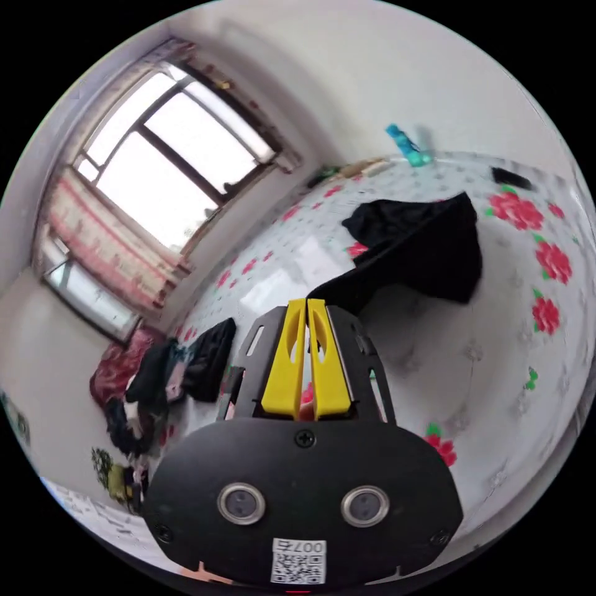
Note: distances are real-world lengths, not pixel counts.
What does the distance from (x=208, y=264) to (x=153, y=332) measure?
1147 millimetres

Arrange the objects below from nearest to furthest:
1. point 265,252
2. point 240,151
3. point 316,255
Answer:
point 316,255, point 265,252, point 240,151

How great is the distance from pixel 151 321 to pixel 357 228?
7.131 ft

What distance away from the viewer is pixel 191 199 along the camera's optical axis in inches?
53.29

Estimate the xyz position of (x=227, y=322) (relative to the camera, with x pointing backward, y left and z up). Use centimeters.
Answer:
(-70.0, 30.4, -7.6)

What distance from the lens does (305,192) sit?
1364mm

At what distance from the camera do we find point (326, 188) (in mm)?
1092

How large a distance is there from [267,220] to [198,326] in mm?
1078

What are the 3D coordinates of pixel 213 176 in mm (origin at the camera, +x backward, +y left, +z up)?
(-1330, 848, 1270)

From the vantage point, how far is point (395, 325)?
0.313 metres

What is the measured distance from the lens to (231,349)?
2.138ft

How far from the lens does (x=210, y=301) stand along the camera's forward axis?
1.211 metres

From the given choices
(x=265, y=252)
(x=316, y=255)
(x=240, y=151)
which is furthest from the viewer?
(x=240, y=151)

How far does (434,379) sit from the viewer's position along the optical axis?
21.5cm

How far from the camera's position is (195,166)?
1197 millimetres

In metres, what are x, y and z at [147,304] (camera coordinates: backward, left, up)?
(-1.439, 1.619, -0.002)

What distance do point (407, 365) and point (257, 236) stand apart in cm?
144.7

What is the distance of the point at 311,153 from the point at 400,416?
1897mm

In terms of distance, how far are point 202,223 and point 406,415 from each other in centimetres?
203.0

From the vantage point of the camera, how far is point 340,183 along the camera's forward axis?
99.2 cm

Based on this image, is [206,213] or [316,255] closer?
[316,255]

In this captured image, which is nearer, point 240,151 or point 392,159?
point 392,159

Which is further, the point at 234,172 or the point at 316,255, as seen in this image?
the point at 234,172
